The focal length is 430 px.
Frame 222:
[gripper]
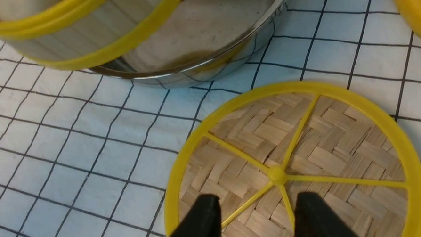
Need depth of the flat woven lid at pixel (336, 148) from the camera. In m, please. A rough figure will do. 0.35 meters
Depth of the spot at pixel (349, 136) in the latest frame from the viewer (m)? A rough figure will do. 0.36 meters
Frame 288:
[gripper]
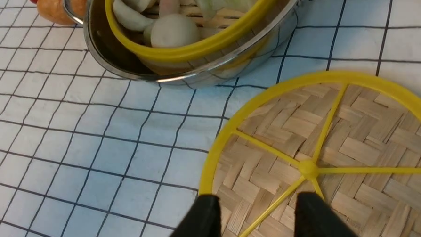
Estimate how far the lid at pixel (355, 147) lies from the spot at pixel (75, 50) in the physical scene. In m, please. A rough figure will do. 0.41 meters
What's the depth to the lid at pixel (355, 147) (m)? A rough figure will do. 0.34 meters
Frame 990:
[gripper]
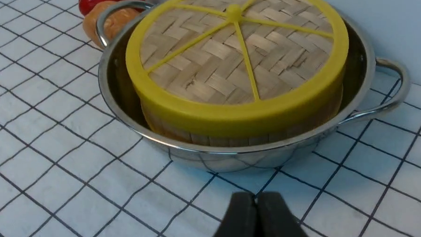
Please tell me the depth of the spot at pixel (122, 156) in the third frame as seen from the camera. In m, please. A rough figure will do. 0.45 meters
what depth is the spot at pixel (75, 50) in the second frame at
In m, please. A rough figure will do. 0.60 meters
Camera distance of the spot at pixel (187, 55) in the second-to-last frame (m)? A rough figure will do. 0.42 meters
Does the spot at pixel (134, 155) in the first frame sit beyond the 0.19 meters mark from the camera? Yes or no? yes
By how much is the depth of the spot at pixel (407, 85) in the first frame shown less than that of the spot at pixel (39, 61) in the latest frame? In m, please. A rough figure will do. 0.20 meters
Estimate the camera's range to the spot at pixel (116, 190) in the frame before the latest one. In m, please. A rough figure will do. 0.47 meters
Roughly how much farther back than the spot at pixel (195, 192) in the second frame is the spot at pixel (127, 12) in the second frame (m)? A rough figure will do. 0.07 meters
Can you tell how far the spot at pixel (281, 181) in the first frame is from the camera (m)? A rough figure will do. 0.35 meters
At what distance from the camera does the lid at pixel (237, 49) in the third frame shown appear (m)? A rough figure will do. 0.39 meters
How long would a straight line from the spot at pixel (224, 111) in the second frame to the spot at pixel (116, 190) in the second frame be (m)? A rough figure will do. 0.14 meters
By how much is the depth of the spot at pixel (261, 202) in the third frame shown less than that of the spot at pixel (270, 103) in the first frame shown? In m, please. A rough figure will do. 0.30 meters
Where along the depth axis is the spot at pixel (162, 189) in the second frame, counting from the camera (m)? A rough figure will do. 0.44 meters
